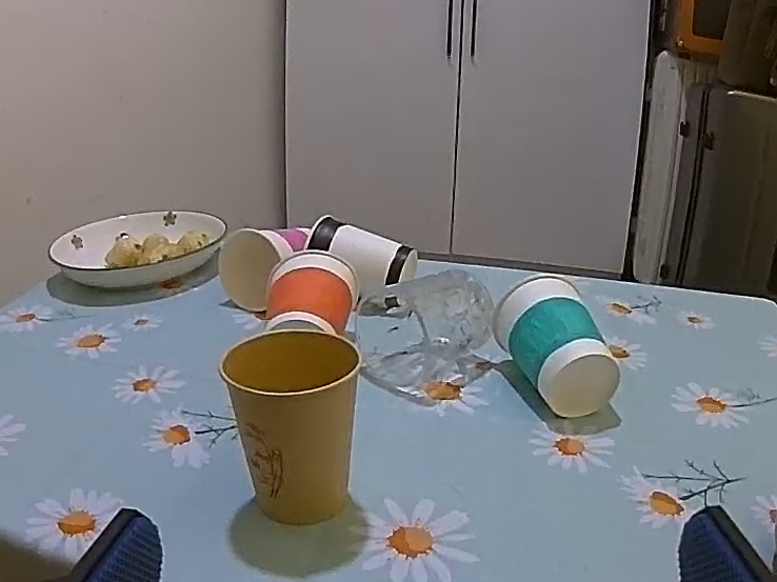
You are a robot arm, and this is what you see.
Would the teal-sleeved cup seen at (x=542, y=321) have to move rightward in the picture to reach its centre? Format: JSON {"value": "no"}
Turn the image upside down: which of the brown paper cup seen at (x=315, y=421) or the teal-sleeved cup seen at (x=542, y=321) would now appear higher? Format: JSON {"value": "the brown paper cup"}
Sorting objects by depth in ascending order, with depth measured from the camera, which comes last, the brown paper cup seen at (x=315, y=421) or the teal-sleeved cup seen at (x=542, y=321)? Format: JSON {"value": "the teal-sleeved cup"}
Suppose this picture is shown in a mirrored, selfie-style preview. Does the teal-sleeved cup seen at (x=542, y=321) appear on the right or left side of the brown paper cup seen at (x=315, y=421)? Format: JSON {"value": "left"}
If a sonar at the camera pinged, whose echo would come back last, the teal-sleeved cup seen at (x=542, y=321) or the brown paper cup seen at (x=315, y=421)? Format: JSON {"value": "the teal-sleeved cup"}
